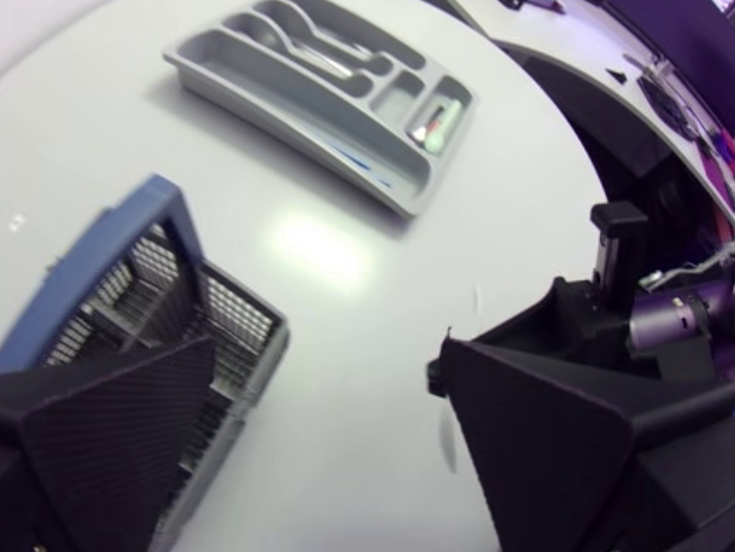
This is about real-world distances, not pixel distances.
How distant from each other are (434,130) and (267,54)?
0.244 metres

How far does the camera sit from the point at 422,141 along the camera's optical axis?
488 millimetres

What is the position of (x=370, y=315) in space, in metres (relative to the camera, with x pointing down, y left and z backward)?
(0.039, -0.004, -0.379)

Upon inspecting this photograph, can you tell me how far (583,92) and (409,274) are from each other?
206.5cm

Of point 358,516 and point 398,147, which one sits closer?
point 358,516

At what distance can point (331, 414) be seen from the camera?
33.1 cm

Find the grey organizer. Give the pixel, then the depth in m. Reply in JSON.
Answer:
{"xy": [327, 92], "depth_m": 0.420}

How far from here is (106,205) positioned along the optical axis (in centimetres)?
33.0

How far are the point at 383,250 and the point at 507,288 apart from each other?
0.162 metres

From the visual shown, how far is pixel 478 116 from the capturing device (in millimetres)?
567

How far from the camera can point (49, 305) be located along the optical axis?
102 millimetres

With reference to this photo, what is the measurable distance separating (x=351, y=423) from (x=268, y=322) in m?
0.136

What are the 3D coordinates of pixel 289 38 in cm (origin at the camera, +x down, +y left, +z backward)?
(-35.2, 10.9, -49.8)

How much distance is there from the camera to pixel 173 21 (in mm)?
462

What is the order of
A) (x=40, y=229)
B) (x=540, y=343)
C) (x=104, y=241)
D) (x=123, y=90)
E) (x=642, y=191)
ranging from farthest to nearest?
(x=642, y=191) → (x=123, y=90) → (x=40, y=229) → (x=540, y=343) → (x=104, y=241)

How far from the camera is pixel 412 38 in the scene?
612mm

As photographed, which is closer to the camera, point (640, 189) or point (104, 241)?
point (104, 241)

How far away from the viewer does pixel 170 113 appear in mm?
395
